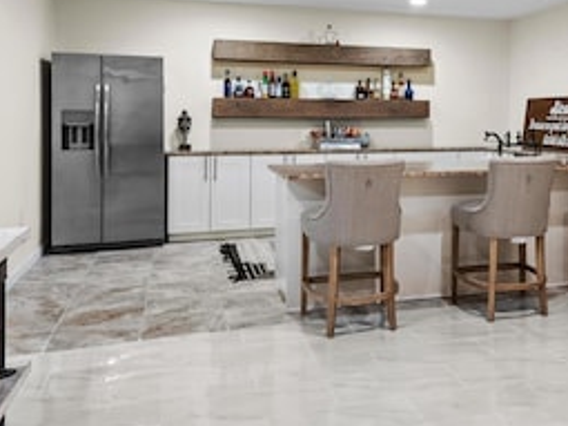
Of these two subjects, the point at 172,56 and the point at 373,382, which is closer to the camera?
the point at 373,382

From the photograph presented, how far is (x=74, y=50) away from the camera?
26.1 ft

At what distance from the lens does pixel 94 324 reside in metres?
4.93

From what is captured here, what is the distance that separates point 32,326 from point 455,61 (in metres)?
5.73

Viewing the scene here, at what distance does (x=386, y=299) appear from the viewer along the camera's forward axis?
440 centimetres

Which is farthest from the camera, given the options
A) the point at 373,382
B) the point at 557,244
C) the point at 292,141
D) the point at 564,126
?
the point at 292,141

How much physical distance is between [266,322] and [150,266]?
2.14 meters

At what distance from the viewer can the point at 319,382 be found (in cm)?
367

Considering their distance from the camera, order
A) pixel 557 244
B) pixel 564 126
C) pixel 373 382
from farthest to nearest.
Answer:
1. pixel 564 126
2. pixel 557 244
3. pixel 373 382

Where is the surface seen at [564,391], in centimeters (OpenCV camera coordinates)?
(133, 86, 333)

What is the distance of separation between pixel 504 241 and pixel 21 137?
4.01 m

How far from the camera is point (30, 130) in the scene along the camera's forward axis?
685cm

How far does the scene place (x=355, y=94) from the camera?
8523 millimetres

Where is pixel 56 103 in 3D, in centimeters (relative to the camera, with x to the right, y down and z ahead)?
(-199, -101, 711)

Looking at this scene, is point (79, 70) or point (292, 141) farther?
point (292, 141)

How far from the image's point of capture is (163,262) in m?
6.84

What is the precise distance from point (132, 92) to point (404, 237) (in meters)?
3.41

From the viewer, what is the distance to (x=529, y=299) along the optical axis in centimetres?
497

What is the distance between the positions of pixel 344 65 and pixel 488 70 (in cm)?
187

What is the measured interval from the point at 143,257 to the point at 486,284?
345 centimetres

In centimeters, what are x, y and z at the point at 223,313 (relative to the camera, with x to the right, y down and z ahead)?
(-36, 65, 505)

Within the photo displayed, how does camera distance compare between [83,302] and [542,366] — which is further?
[83,302]

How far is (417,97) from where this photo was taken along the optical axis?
8632mm
